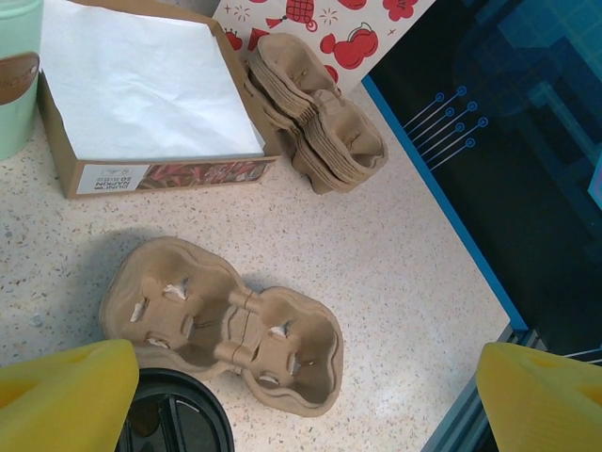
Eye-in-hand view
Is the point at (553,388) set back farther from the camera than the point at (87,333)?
No
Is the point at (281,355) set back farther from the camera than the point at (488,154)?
No
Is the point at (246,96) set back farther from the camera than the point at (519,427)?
Yes
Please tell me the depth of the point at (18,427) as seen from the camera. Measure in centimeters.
5.7
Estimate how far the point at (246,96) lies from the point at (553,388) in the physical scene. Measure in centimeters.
44.0
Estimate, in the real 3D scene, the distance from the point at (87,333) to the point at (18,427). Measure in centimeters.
25.2
